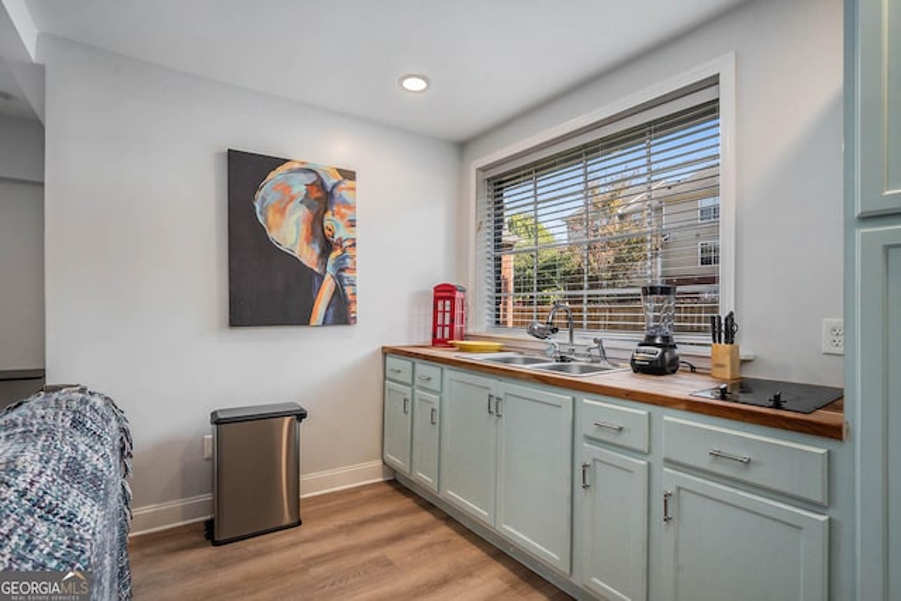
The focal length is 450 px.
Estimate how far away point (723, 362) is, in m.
1.787
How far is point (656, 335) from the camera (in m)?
1.978
